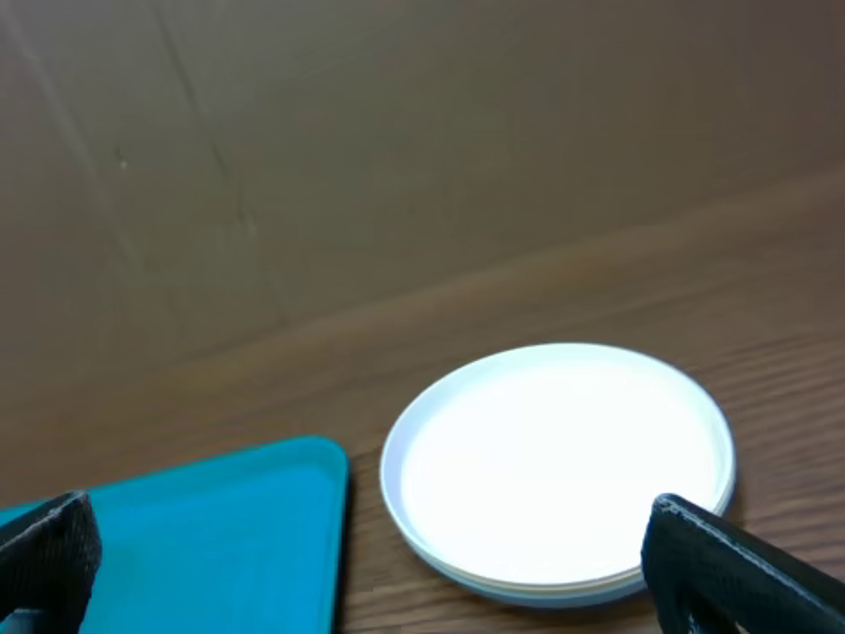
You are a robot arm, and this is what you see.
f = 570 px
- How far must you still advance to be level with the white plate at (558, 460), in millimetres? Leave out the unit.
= 199
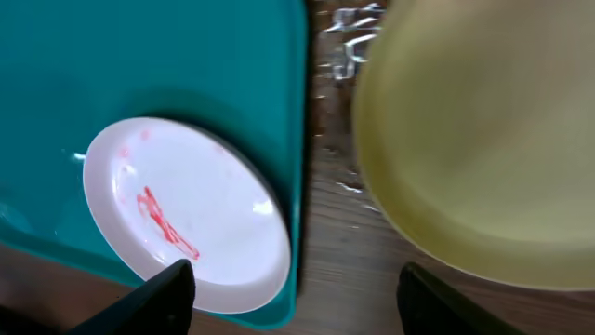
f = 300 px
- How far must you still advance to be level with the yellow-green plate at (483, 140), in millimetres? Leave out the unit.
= 88
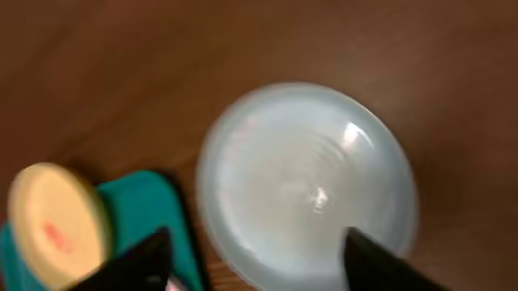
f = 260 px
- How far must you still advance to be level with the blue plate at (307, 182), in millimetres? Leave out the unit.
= 134
